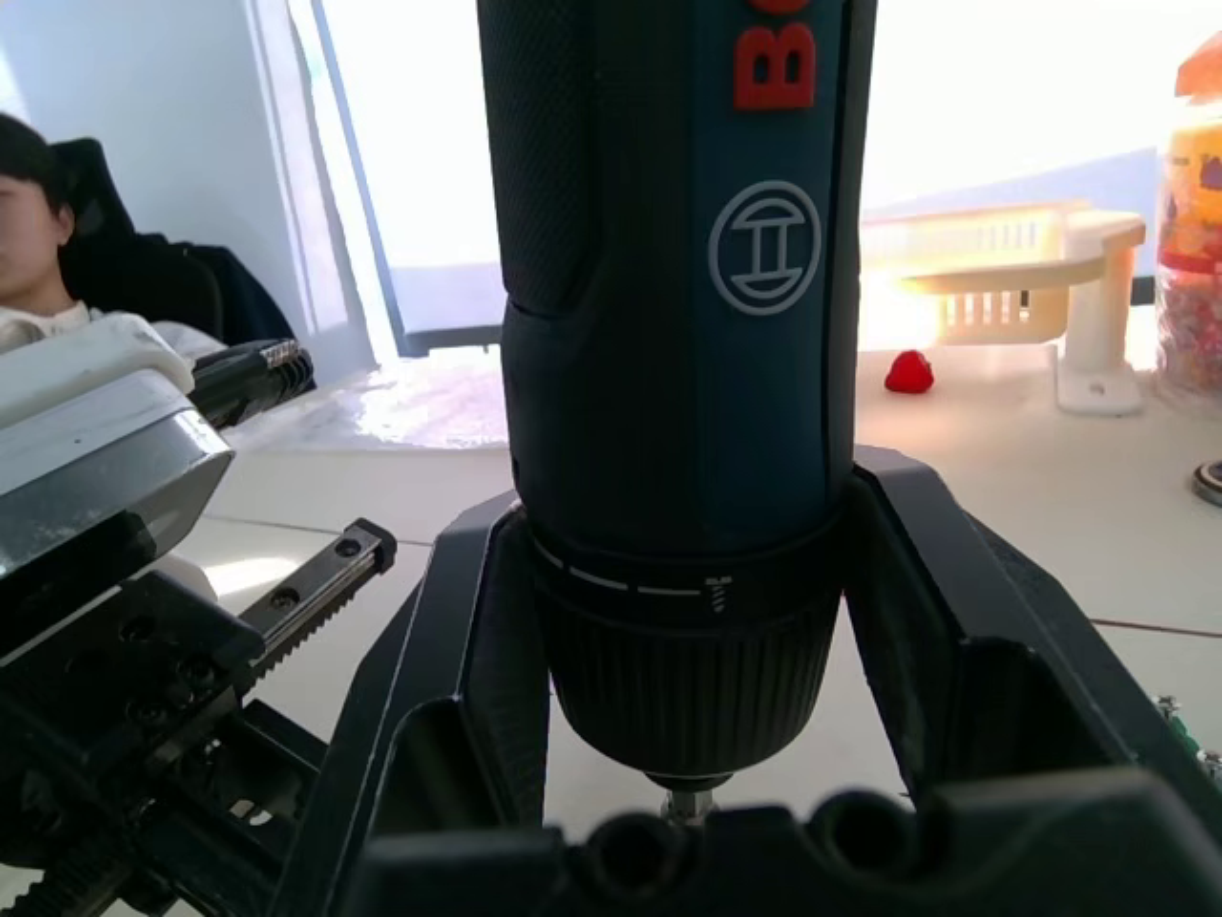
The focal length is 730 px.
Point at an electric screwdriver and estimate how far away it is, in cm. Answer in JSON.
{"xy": [676, 138], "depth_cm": 6.4}
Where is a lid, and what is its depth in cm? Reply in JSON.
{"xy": [1203, 67], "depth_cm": 37.7}
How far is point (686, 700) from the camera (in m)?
0.087
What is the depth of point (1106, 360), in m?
0.443
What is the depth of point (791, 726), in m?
0.096
